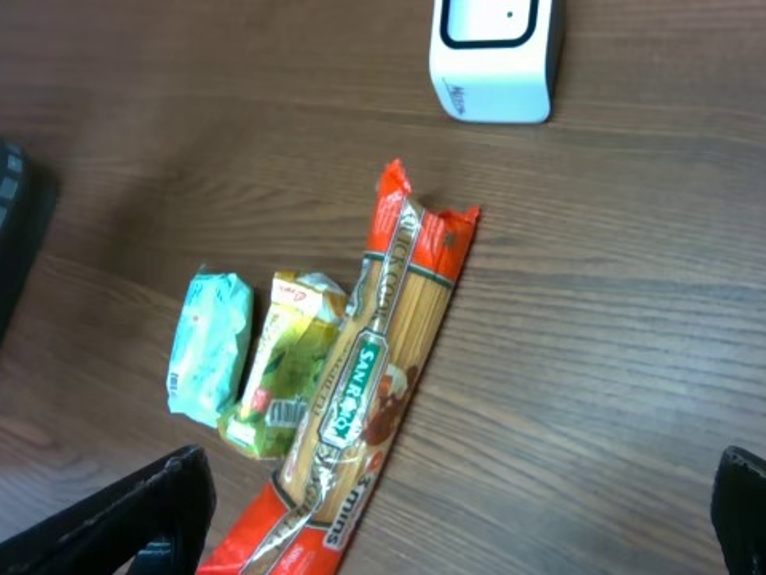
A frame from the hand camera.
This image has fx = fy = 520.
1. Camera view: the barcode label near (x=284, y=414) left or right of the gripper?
left
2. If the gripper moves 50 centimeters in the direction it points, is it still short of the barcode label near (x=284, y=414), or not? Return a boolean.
False
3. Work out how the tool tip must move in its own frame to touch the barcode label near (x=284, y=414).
12.9 centimeters to the left; 17.1 centimeters down; 23.1 centimeters forward
